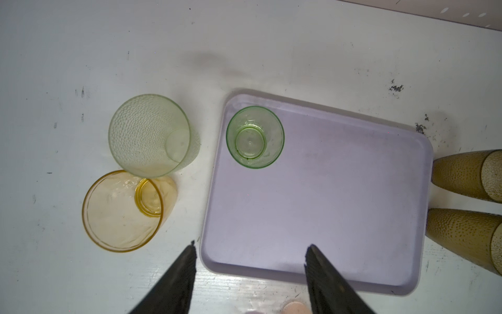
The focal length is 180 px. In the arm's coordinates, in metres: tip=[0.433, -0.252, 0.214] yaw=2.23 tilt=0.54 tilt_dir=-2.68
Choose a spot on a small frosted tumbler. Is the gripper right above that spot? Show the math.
Small frosted tumbler: at (255, 131)
Spot straight below the gripper: (233, 194)
Offset right in the picture: about 0.035 m
Offset up in the picture: about 0.098 m
Picture right, in the arm's axes = (cos(yaw), sin(yaw)) = (cos(2.23), sin(2.23)) = (-0.612, 0.790)
Picture up, in the arm's axes = (-sin(yaw), cos(yaw)) = (-0.790, -0.612)
Move = offset right * picture right + offset up * picture up = 0.035 * (-0.612, 0.790) + 0.098 * (-0.790, -0.612) = (-0.099, -0.032) m
New position = tip + move = (0.433, -0.252) + (-0.099, -0.032) = (0.334, -0.284) m
Length of the move = sqrt((-0.099)^2 + (-0.032)^2) = 0.104 m
Lined up (within 0.02 m)? 0.104 >= 0.02, so no
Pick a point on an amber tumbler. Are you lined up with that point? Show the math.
Amber tumbler: at (459, 180)
Spot straight below the gripper: (233, 194)
Offset right in the picture: about 0.351 m
Offset up in the picture: about 0.022 m
Picture right, in the arm's axes = (cos(yaw), sin(yaw)) = (cos(2.23), sin(2.23)) = (-0.612, 0.790)
Picture up, in the arm's axes = (-sin(yaw), cos(yaw)) = (-0.790, -0.612)
Move = offset right * picture right + offset up * picture up = 0.351 * (-0.612, 0.790) + 0.022 * (-0.790, -0.612) = (-0.232, 0.264) m
New position = tip + move = (0.433, -0.252) + (-0.232, 0.264) = (0.201, 0.012) m
Length of the move = sqrt((-0.232)^2 + 0.264^2) = 0.351 m
Lined up (within 0.02 m)? 0.351 >= 0.02, so no
